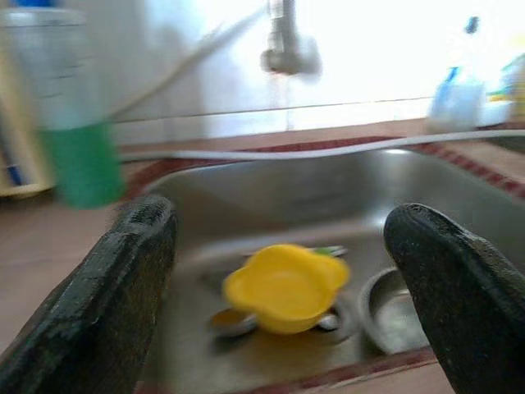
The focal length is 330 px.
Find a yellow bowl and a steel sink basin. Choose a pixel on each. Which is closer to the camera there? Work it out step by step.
Yellow bowl: at (289, 283), depth: about 39.4 cm
Steel sink basin: at (285, 194), depth: about 47.7 cm
Compare the depths: 39.4 < 47.7
Closer: yellow bowl
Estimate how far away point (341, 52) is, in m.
0.495
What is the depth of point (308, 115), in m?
0.525
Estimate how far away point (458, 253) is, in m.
0.072
